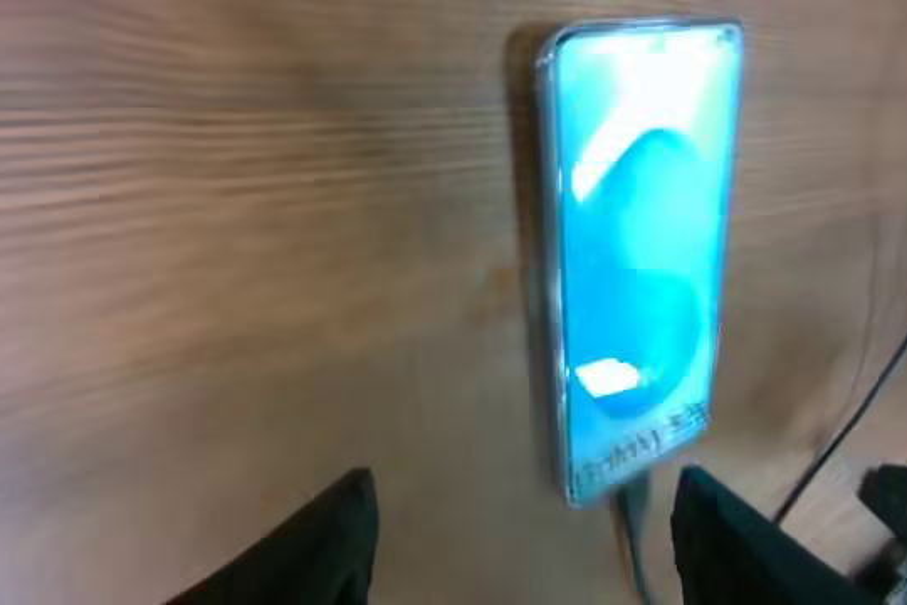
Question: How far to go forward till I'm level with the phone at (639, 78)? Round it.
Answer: Around 7 centimetres forward.

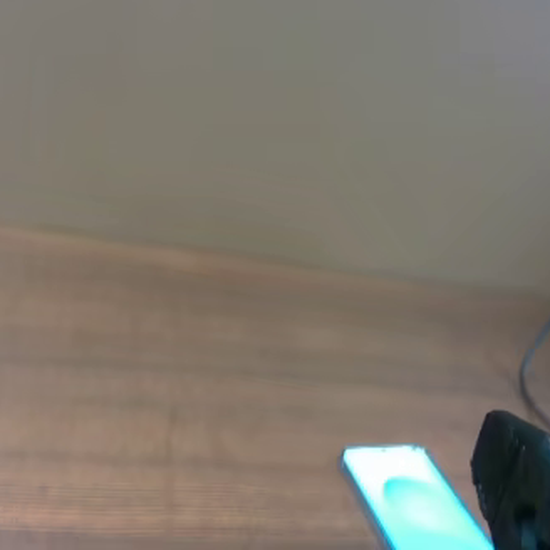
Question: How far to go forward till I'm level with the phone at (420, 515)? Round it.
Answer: Around 16 centimetres forward.

